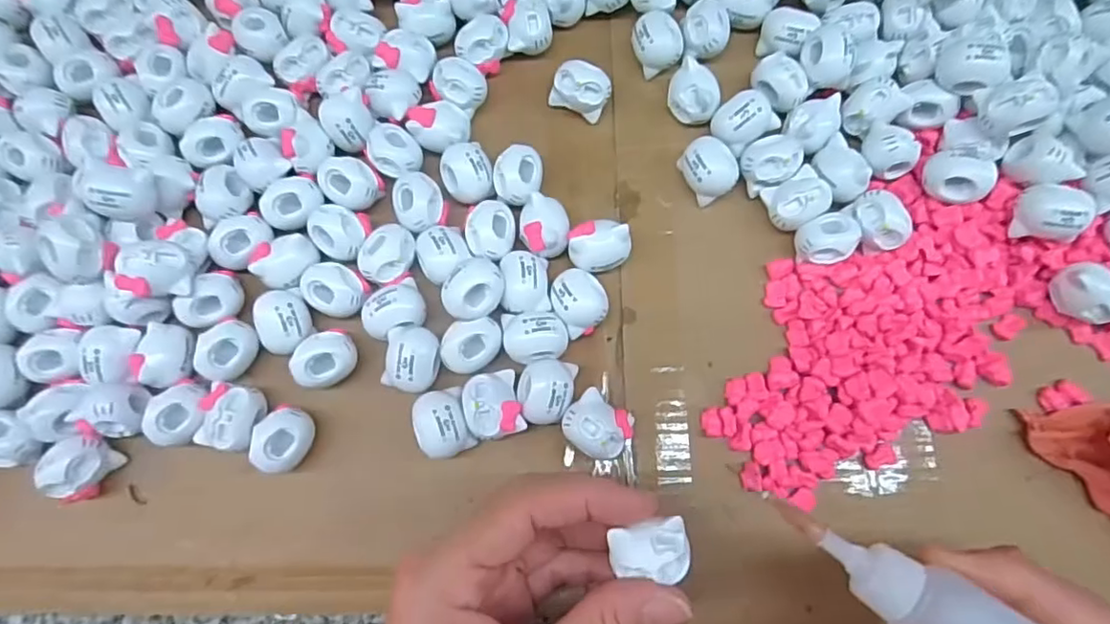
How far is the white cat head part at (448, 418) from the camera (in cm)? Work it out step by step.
Opposite edges: (430, 391), (452, 457)
Physical span ≈ 2.7 cm
Span in pixels = √((452 − 430)² + (457 − 391)²) = 70 px
Focal length ≈ 610 px
Distance from the camera = focal length × physical span / span in pixels = 610 × 2.7 / 70 = 23.5 cm
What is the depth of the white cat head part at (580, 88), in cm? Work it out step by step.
Opposite edges: (553, 77), (608, 101)
Physical span ≈ 2.8 cm
Span in pixels = √((608 − 553)² + (101 − 77)²) = 60 px
Distance from the camera = focal length × physical span / span in pixels = 610 × 2.8 / 60 = 28.5 cm
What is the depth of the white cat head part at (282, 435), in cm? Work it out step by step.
Opposite edges: (250, 440), (314, 440)
Physical span ≈ 2.5 cm
Span in pixels = 314 − 250 = 64 px
Distance from the camera = focal length × physical span / span in pixels = 610 × 2.5 / 64 = 23.8 cm
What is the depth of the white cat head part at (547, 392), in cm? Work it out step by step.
Opposite edges: (547, 358), (547, 424)
Physical span ≈ 2.7 cm
Span in pixels = 424 − 358 = 66 px
Distance from the camera = focal length × physical span / span in pixels = 610 × 2.7 / 66 = 25.0 cm
